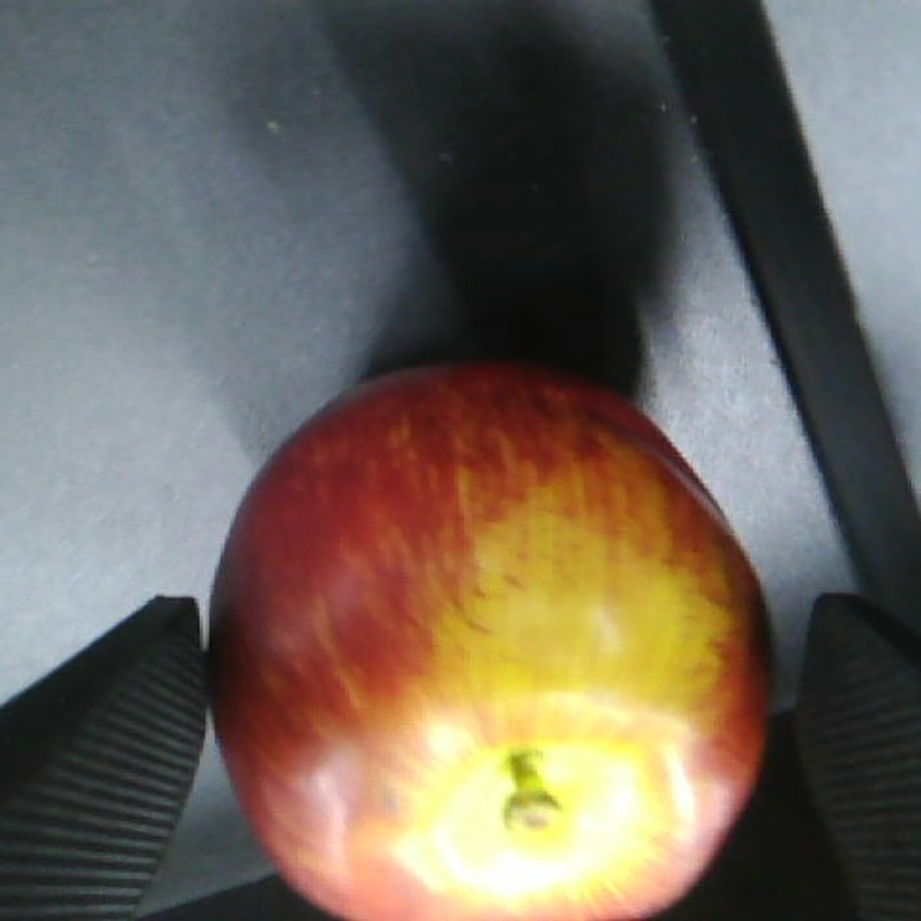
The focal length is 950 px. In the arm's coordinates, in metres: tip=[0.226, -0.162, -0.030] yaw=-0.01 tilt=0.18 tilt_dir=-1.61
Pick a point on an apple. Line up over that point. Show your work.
Apple: pixel (492, 676)
Spot straight below the gripper: (500, 672)
Offset right in the image ≈ -0.001 m
Offset up in the image ≈ 0.013 m
Image right, in the arm's axes = (cos(yaw), sin(yaw)) = (cos(-0.01), sin(-0.01)) = (1.000, -0.010)
Image up, in the arm's axes = (-sin(yaw), cos(yaw)) = (0.010, 1.000)
Move = offset right * image right + offset up * image up = -0.001 * (1.000, -0.010) + 0.013 * (0.010, 1.000) = (-0.001, 0.013) m
Target = tip + move = (0.226, -0.162) + (-0.001, 0.013) = (0.225, -0.149) m
Length of the move = sqrt((-0.001)^2 + 0.013^2) = 0.013 m
Lined up before the move (within 0.02 m)? 0.013 < 0.02, so yes
